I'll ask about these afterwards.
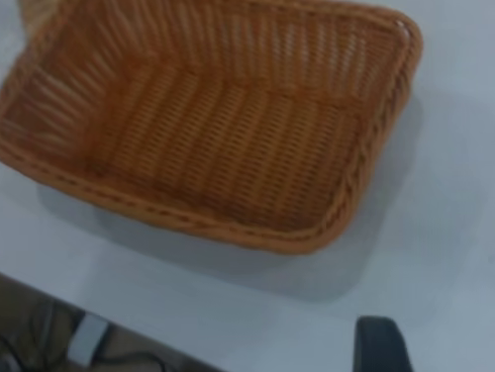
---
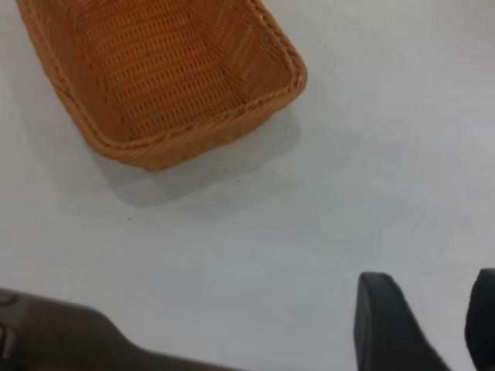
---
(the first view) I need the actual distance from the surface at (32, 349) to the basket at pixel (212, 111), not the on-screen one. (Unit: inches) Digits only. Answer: 41.2
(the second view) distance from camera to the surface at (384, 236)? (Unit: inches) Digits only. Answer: 17.5
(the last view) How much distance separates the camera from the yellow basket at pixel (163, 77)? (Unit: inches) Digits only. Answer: 19.7
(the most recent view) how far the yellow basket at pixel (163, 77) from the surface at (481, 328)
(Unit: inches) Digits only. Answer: 17.1
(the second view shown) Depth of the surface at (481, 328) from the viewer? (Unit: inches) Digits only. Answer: 4.8
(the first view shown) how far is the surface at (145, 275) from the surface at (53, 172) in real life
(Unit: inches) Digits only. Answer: 4.2
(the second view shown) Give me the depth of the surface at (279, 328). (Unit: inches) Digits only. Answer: 15.9
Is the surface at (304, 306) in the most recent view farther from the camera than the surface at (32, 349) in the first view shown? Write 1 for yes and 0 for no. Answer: 0
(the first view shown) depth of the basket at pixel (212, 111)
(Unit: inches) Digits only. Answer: 20.8
